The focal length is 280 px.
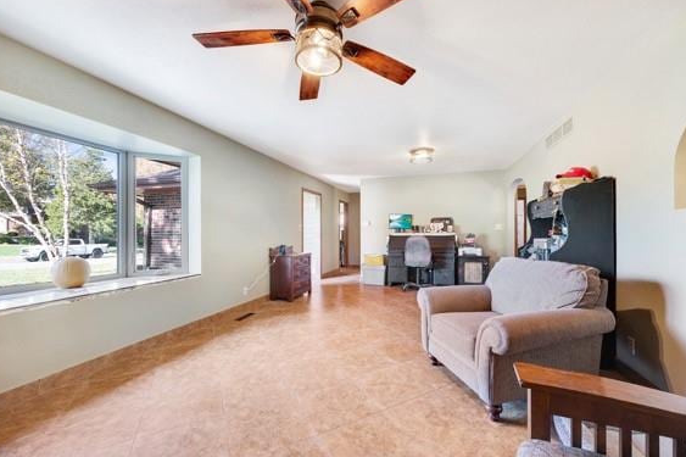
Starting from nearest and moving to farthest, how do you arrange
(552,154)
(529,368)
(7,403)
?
1. (529,368)
2. (7,403)
3. (552,154)

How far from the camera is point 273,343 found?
2.76 m

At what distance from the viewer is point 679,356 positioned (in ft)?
4.93

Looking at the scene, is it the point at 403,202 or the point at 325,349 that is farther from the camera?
the point at 403,202

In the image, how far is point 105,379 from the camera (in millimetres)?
2133

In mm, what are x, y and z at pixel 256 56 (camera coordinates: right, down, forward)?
(-609, -1214, 2018)

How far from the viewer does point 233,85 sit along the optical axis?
2405 millimetres

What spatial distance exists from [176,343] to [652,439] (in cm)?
328

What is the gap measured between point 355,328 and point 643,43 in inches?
129

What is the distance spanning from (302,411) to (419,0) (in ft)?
8.01

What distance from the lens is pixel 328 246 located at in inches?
284

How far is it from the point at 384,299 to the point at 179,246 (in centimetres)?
304

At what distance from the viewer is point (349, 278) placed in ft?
21.3

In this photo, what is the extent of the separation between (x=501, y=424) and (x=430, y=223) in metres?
4.64

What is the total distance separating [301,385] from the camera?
78.4 inches

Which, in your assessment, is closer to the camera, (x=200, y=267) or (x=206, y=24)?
(x=206, y=24)

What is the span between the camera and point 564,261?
2.32 meters

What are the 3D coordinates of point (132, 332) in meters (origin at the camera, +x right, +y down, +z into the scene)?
(-1.93, 0.96, 2.61)

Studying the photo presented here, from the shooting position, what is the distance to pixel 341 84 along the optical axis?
2.37 meters

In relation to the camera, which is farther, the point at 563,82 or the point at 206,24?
the point at 563,82

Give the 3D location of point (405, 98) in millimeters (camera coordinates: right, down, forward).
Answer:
(580, -1203, 2582)

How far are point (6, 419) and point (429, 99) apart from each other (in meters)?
3.74

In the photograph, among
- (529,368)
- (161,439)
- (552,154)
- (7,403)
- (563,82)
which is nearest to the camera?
(529,368)
